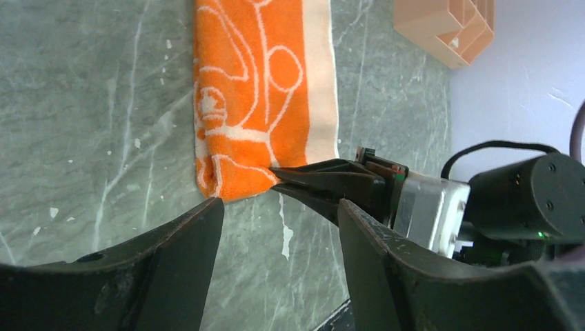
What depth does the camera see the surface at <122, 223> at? Maybe 212 mm.
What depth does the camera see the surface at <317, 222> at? Maybe 369 mm.
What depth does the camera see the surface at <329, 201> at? Maybe 256 mm.
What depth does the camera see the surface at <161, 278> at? Maybe 80 mm.
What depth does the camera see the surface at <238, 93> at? Maybe 254 mm.
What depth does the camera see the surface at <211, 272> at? Maybe 130 mm.
